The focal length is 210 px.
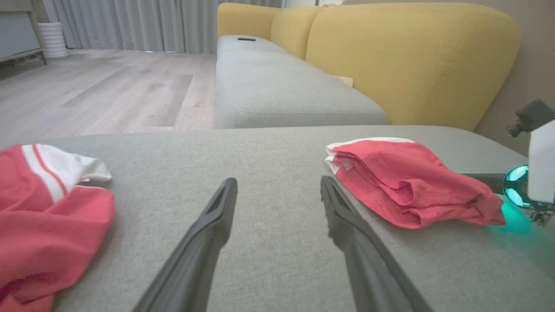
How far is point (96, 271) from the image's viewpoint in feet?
0.53

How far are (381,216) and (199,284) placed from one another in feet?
0.71

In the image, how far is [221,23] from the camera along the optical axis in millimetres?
2460

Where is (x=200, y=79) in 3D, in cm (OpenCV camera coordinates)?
(-75.6, -85.0, 208.0)

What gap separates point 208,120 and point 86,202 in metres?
1.19

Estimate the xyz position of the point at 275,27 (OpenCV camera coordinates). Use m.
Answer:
(-0.016, -1.516, 2.304)

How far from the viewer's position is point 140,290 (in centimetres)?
15.6

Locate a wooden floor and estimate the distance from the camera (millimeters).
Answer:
(109, 87), 1648 millimeters

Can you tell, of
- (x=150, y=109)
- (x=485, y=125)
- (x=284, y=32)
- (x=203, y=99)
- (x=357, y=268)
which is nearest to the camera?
(x=357, y=268)

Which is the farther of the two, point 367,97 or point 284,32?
point 284,32

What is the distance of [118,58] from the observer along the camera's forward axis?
2.53 meters

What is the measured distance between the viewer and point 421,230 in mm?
229

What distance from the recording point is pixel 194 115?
53.57 inches

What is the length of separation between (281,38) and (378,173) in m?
2.26

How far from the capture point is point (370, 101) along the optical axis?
77.2 centimetres

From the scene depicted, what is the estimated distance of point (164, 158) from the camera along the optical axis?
293 mm

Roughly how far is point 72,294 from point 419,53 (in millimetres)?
911

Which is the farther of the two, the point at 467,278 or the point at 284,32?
the point at 284,32
